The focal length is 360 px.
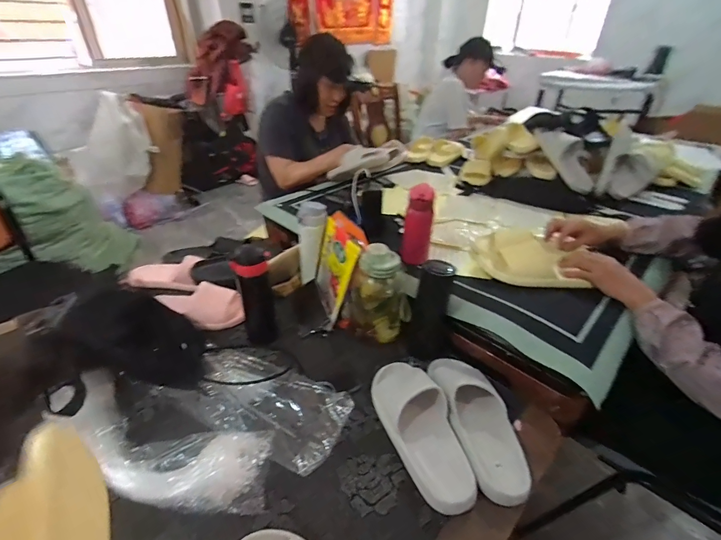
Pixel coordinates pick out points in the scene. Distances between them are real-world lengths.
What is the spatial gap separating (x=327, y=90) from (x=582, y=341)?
1.09 metres

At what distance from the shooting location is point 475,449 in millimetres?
558

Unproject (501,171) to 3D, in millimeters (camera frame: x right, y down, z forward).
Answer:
(519, -364, 1337)

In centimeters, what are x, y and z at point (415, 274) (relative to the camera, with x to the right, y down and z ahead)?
(12.2, 0.9, 80.5)

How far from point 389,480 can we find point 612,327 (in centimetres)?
49.9

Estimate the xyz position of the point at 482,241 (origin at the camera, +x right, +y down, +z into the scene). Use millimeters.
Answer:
(304, -72, 908)

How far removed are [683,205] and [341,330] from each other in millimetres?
1156

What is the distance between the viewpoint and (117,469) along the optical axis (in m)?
0.52

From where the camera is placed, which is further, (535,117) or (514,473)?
(535,117)

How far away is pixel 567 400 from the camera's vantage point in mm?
615

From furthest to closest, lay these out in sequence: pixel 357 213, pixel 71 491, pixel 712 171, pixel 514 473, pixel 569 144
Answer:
1. pixel 712 171
2. pixel 569 144
3. pixel 357 213
4. pixel 514 473
5. pixel 71 491

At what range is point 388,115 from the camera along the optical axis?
2457mm

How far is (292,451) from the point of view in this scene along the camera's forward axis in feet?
1.88

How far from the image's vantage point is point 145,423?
0.61 m

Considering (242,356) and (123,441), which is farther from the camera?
(242,356)

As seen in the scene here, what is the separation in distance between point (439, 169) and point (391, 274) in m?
0.90

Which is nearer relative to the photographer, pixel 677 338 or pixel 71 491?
pixel 71 491

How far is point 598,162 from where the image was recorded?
1.19 m

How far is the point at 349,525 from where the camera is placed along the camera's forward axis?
491 millimetres

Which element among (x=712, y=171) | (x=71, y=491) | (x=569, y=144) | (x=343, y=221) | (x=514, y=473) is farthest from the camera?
(x=712, y=171)

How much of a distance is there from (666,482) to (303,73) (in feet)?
4.78

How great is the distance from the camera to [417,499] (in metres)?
0.52

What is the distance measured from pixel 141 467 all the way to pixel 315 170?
3.414ft
